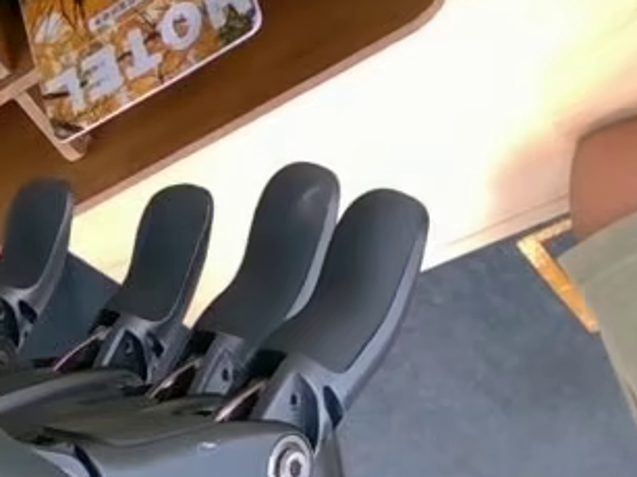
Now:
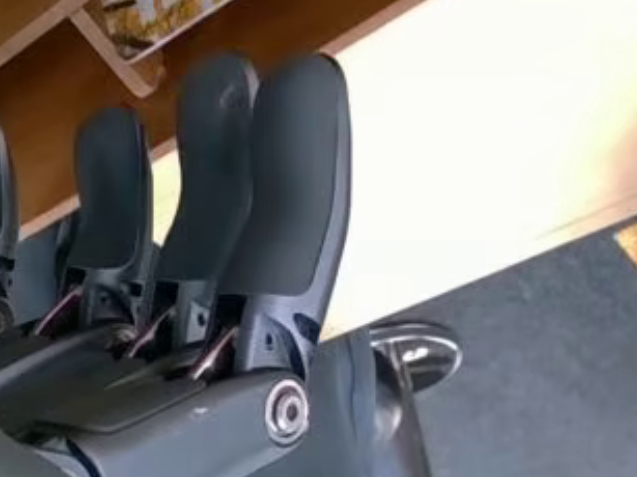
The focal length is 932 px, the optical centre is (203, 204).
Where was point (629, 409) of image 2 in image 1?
[531, 407]
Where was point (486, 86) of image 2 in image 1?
[374, 125]
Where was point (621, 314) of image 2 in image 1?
[523, 316]
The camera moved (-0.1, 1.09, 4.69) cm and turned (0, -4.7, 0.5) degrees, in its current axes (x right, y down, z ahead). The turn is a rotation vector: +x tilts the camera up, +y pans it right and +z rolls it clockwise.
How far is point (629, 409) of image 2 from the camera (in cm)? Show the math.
Same point in image 1: (531, 407)
Lens distortion: small
With the camera's turn undone = (531, 407) rotated by (0, 4.7, -0.5) degrees = (622, 410)
Parallax in x = 622 - 629 = -7 px, too small to triangulate
Depth by eye ~ 252.1 cm
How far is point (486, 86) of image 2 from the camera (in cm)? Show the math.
Same point in image 1: (374, 125)
Lens distortion: small
With the camera's turn undone = (374, 125) rotated by (0, 4.7, -0.5) degrees = (454, 122)
Parallax in y = 122 - 86 = 36 px
Pixels from centre = 122 - 204 = -82 px
Depth = (focal length * move down - pixels from centre * move ahead) / parallax = (932 * 1.09 - (-82) * 4.69) / 36 = (1015.88 - (-384.58)) / 36 = 1400.46 / 36 = 38.9 cm
